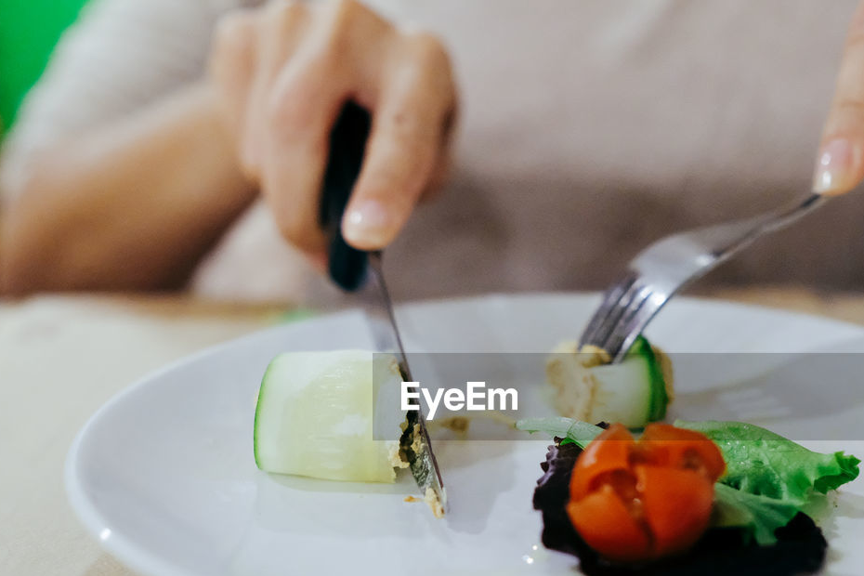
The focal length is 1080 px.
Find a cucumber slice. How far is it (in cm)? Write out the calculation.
Position in the image: (330, 416)
Edges: (254, 415), (406, 416)
Apparent span = √((406 - 254)² + (416 - 415)²) = 152 px
Actual span ≈ 3.7 cm
Depth = focal length × actual span / apparent span = 1080 × 3.7 / 152 = 26.3 cm
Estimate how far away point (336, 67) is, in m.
0.381
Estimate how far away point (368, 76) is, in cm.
39.9
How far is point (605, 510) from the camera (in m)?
0.211
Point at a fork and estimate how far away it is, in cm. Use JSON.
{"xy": [708, 253], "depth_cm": 31.2}
